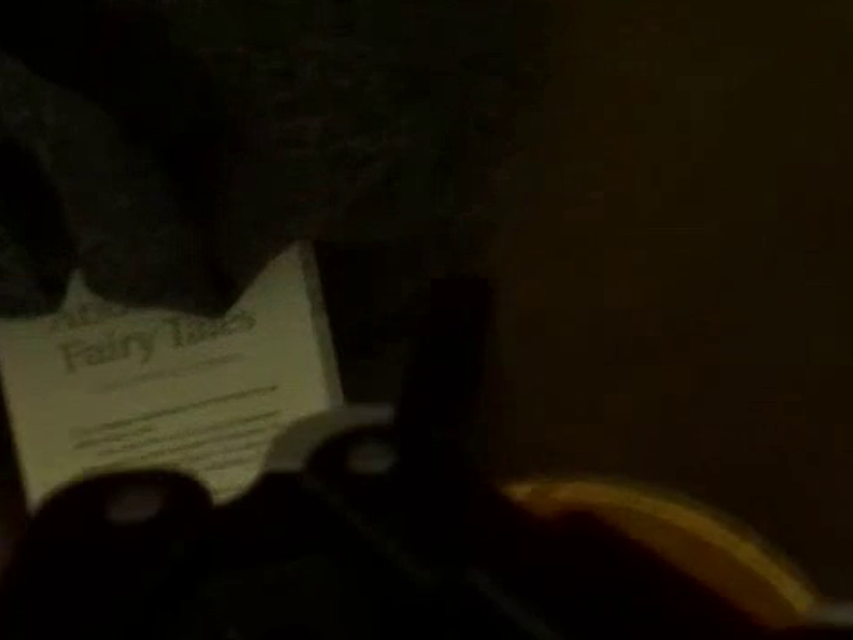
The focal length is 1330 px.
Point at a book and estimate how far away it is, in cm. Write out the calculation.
Location: (179, 387)
Endpoints: (7, 410), (336, 362)
Apparent size = √((336 − 7)² + (410 − 362)²) = 332 px
True size ≈ 13.6 cm
Depth = focal length × true size ÷ apparent size = 1330 × 13.6 ÷ 332 = 54.5 cm
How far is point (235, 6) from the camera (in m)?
0.52
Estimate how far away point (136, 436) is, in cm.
55.7
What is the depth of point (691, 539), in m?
0.57
